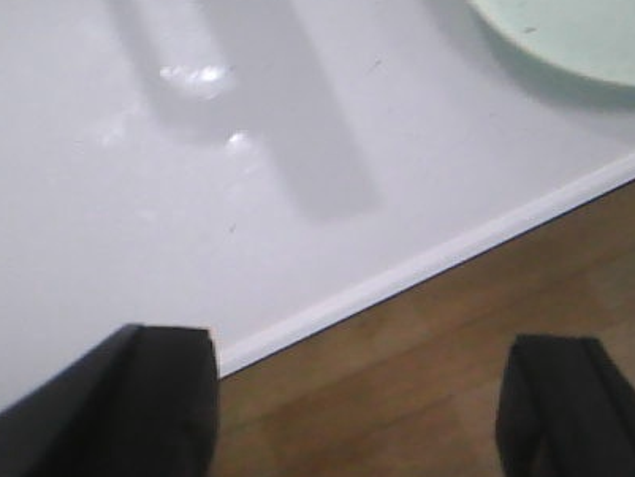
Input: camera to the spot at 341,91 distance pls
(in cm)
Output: 35.8
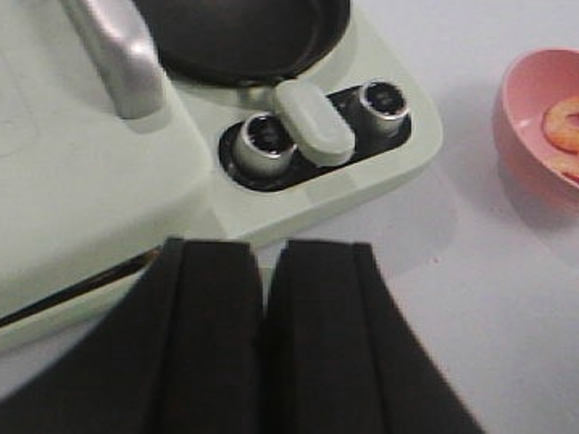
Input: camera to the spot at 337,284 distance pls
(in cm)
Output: 10.5
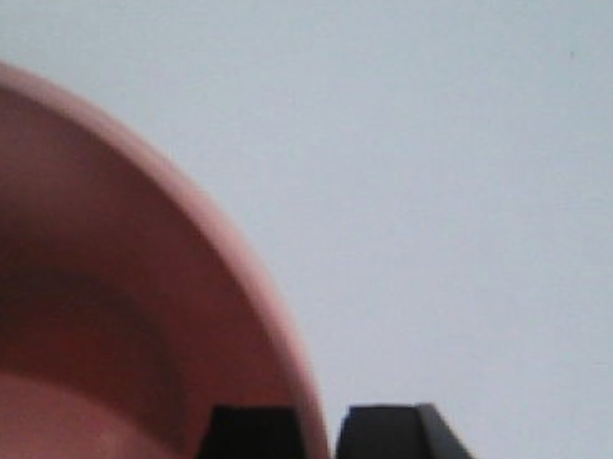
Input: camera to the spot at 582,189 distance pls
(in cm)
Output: 46.2
